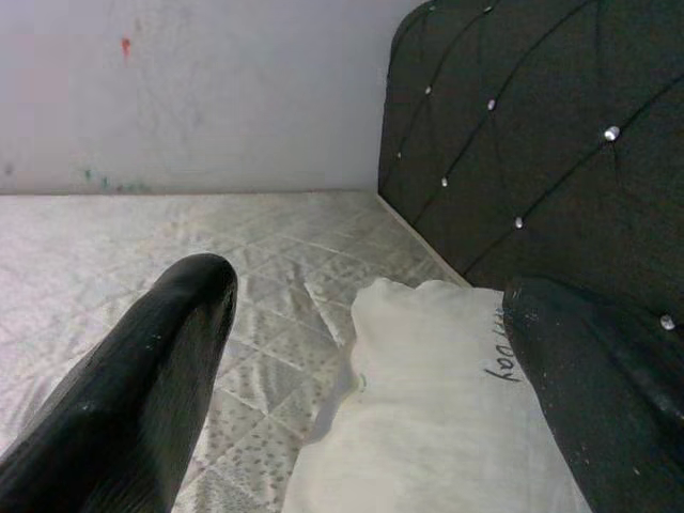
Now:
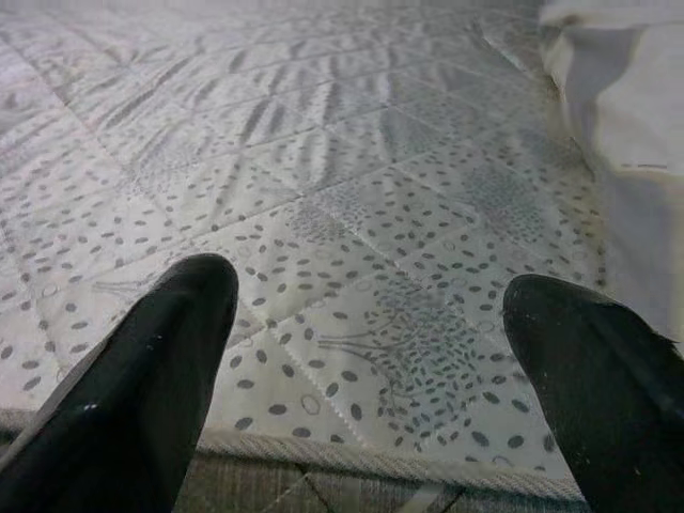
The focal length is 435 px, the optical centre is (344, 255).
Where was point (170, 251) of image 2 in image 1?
out of view
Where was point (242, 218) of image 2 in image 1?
out of view
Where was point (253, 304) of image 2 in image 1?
out of view
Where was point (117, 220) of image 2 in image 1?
out of view
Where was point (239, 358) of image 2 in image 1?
out of view
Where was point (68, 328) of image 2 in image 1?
out of view
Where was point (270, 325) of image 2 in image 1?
out of view
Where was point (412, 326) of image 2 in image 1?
out of view
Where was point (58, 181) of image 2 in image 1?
out of view
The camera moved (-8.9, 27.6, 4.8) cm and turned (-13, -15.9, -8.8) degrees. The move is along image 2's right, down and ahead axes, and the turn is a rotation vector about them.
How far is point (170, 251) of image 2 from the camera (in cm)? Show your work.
Same point in image 1: out of view, so can't triangulate
Depth by eye ≈ 29.8 cm
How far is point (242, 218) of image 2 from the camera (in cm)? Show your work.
Same point in image 1: out of view, so can't triangulate
Depth by eye ≈ 33.0 cm
